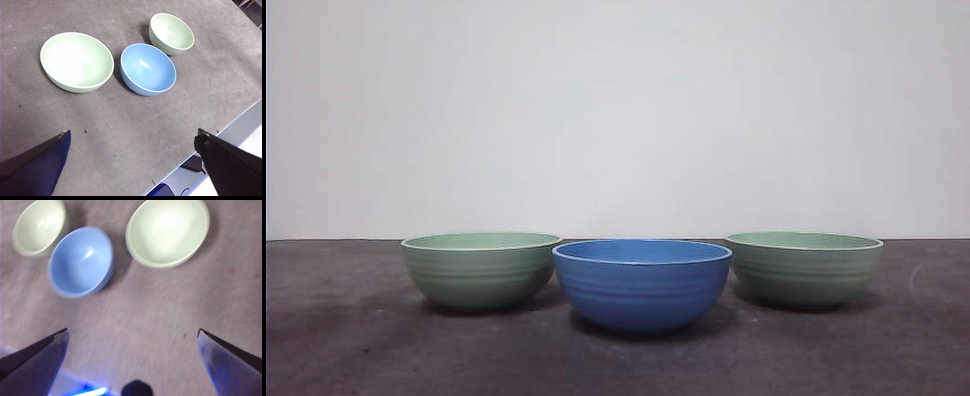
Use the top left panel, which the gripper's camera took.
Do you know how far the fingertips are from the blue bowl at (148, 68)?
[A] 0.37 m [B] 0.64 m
A
